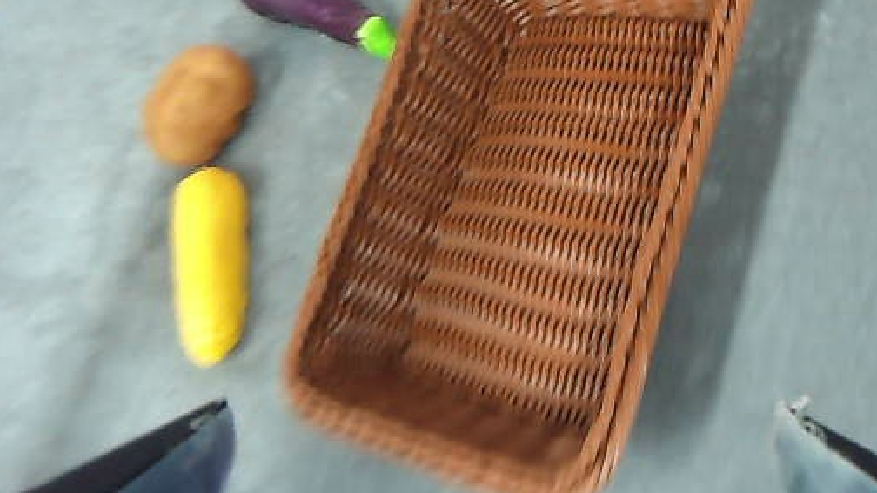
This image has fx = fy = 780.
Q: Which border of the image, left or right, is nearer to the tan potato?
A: left
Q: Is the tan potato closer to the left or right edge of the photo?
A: left
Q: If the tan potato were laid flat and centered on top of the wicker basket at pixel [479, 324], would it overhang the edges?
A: no
